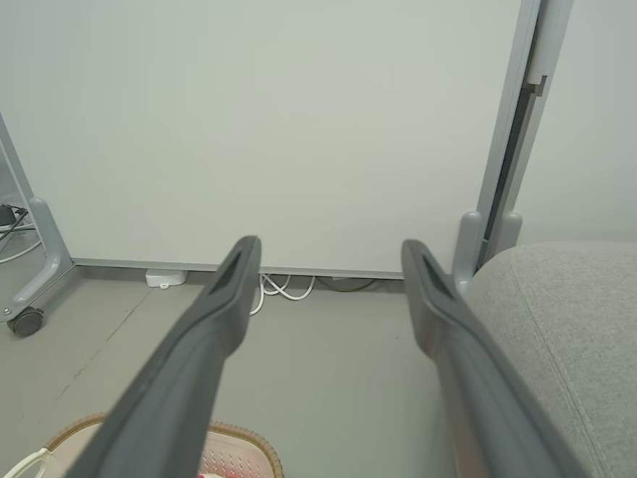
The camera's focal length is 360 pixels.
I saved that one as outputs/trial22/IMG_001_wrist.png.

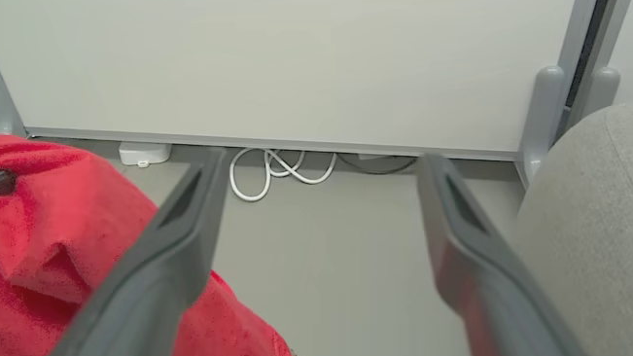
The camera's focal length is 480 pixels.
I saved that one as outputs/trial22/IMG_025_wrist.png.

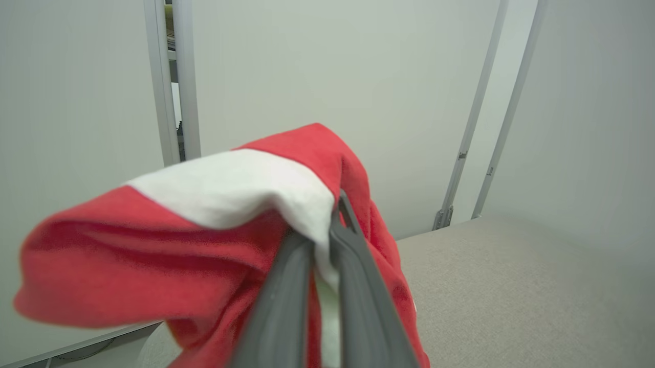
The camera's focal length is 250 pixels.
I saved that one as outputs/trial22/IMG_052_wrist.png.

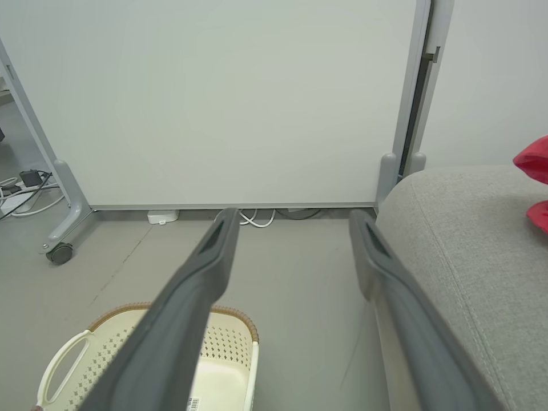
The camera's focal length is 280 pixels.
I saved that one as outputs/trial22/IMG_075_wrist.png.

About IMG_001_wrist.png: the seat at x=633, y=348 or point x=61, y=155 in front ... seat at x=633, y=348
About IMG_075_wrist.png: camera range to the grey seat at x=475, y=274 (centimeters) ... 26.8
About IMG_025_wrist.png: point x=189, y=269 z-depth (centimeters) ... 8.5
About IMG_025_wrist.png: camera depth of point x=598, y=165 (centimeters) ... 39.0
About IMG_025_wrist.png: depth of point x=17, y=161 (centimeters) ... 17.8
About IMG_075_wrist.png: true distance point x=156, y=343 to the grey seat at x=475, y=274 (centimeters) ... 31.4
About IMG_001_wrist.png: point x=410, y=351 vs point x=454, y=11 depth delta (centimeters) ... 19.2
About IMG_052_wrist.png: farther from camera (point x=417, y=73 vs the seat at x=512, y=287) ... point x=417, y=73
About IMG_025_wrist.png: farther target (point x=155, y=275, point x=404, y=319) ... point x=404, y=319
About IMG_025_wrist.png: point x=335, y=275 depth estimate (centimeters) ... 72.1
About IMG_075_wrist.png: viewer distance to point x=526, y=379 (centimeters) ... 18.7
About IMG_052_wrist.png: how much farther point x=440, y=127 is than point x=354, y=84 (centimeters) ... 25.5
